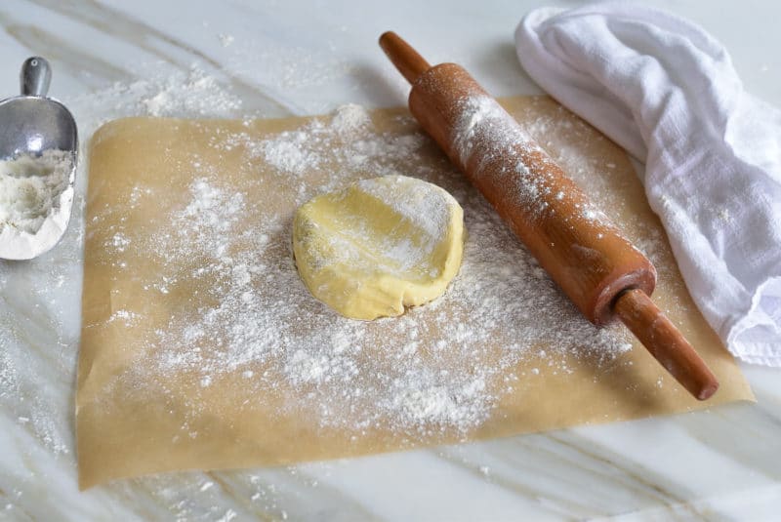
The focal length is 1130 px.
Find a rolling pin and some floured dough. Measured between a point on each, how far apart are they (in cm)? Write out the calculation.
Rolling pin: at (544, 210), depth ≈ 80.5 cm
Floured dough: at (379, 246), depth ≈ 81.7 cm
Offset across the image ≈ 12.1 cm
Depth offset = 81.7 − 80.5 = 1.2 cm
Total distance = √(offset across the image² + depth offset²) = √(12.1² + 1.2²) = 12.2 cm
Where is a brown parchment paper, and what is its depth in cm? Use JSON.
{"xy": [267, 423], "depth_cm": 75.2}
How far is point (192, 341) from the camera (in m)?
0.793
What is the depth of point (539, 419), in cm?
75.6
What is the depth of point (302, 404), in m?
0.761
